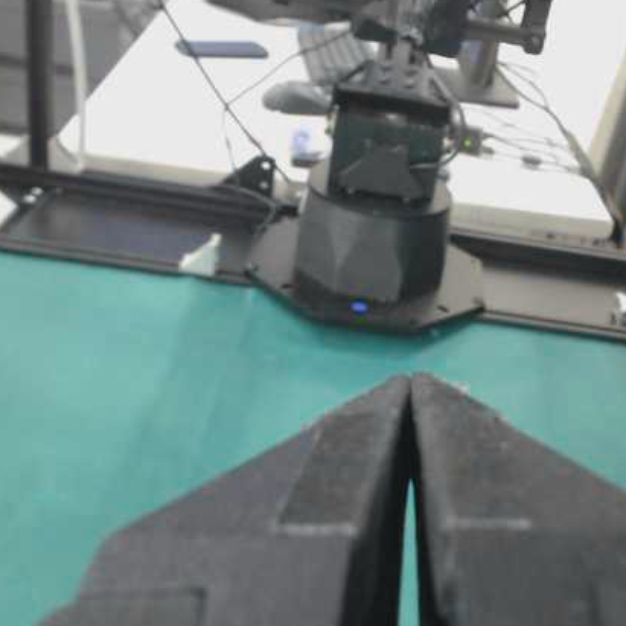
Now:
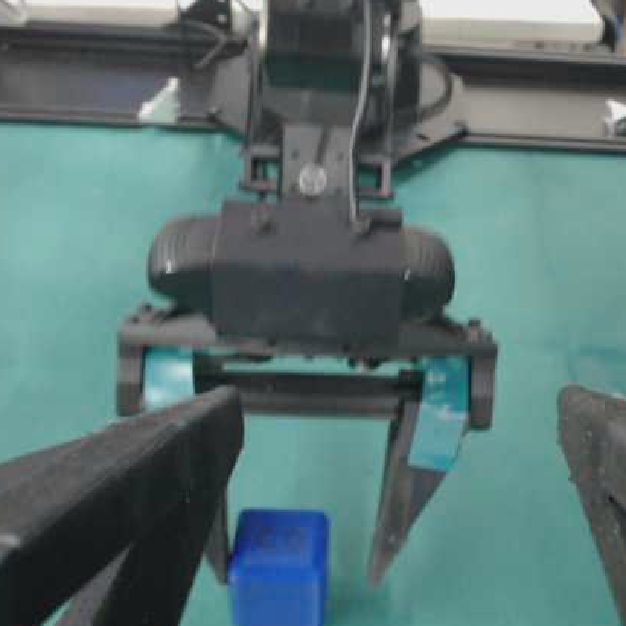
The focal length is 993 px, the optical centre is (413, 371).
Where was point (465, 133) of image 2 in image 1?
[482, 309]
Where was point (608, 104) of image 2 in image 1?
[616, 296]
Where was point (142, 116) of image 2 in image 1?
[183, 266]
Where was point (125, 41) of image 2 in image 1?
[172, 197]
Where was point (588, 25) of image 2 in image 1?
[600, 222]
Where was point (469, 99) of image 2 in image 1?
[487, 279]
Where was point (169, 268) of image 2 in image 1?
moved
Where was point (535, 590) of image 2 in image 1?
out of view
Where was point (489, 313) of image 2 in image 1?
hidden
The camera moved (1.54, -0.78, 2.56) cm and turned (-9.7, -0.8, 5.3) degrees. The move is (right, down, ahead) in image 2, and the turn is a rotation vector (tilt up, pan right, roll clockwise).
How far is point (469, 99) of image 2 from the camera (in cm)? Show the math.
In image 1: (487, 279)
Lens distortion: small
With the camera's turn undone = (487, 279) rotated by (9.7, 0.8, -5.3) degrees = (486, 98)
Parallax in x = 486 - 469 = 17 px
Pixels from centre = 486 - 413 = 73 px
Depth = (focal length * move right - pixels from centre * move ahead) / parallax = (993 * 1.54 - 73 * 2.56) / 17 = (1529.22 - 186.88) / 17 = 1342.34 / 17 = 79.0 cm
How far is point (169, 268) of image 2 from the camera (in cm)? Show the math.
In image 1: it moved, so can't triangulate
Depth by eye ~ 28.6 cm
